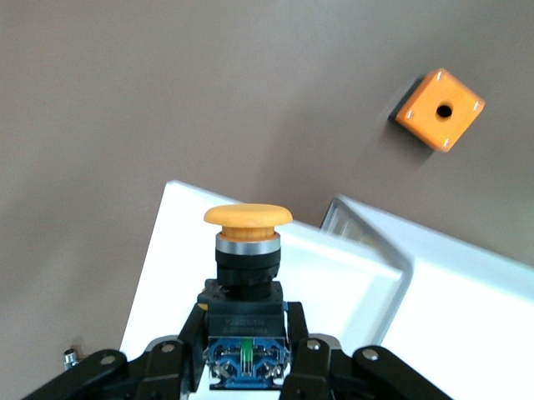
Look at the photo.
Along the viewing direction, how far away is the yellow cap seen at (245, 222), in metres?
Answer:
About 0.137m.
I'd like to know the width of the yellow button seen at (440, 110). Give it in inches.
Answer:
Maybe 3.3in.
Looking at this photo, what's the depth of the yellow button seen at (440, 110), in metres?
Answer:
Depth: 0.421m.
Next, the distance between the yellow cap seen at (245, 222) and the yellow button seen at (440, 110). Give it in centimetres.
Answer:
I get 39.0cm.
